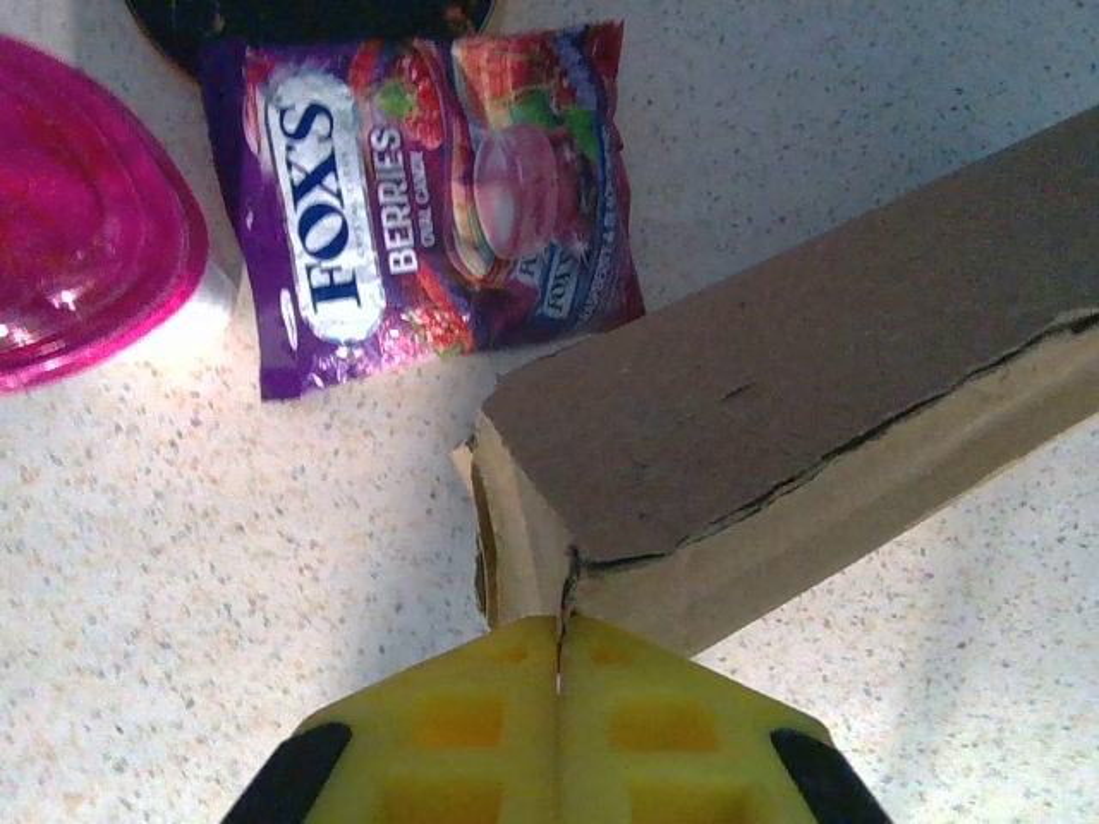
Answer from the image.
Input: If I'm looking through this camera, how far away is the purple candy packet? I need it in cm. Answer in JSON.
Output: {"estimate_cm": 24.5}
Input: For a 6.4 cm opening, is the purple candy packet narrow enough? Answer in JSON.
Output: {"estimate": false}
